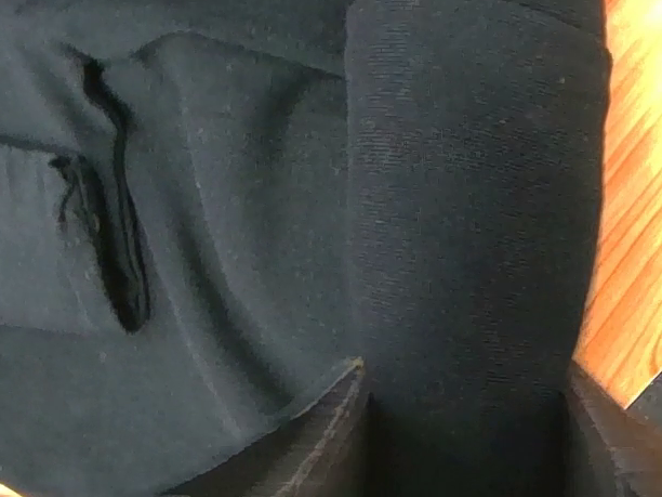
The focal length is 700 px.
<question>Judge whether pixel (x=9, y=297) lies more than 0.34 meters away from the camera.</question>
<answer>no</answer>
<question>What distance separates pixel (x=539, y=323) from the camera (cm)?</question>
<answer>11.9</answer>
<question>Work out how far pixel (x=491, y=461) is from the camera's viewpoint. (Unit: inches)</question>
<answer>4.6</answer>
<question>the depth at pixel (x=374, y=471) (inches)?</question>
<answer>4.9</answer>
